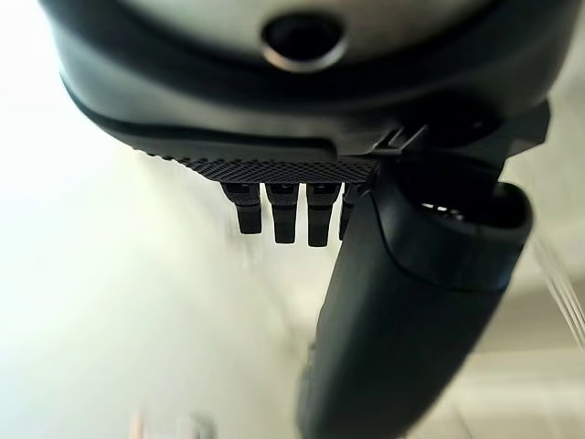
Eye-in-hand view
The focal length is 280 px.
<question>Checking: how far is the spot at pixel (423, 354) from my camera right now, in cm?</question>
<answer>Depth: 6.6cm.</answer>
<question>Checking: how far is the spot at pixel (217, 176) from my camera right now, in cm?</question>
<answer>Depth: 9.2cm.</answer>
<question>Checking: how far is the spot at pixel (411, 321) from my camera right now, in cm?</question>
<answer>Depth: 6.3cm.</answer>
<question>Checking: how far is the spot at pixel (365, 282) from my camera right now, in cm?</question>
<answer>Depth: 6.6cm.</answer>
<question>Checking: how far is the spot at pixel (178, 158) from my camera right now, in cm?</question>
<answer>Depth: 7.3cm.</answer>
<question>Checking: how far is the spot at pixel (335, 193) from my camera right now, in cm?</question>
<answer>Depth: 14.7cm.</answer>
